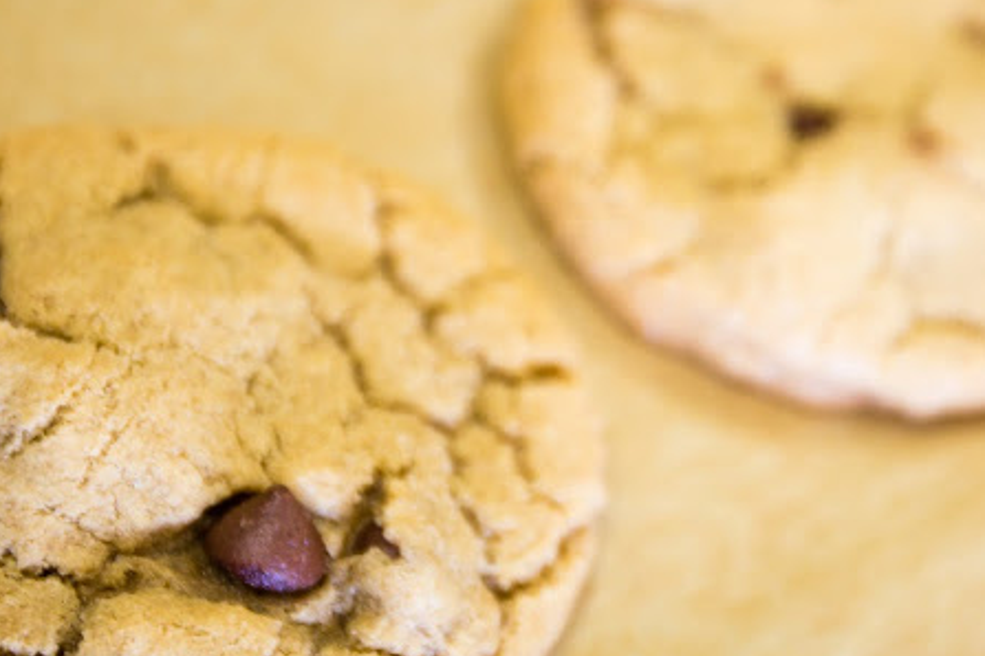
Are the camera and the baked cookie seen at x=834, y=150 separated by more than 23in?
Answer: no
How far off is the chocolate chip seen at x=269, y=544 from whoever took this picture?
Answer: 7.6in.
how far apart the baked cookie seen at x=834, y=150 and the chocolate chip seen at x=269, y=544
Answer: I get 3.0in.
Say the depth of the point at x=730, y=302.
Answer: 8.9in from the camera.
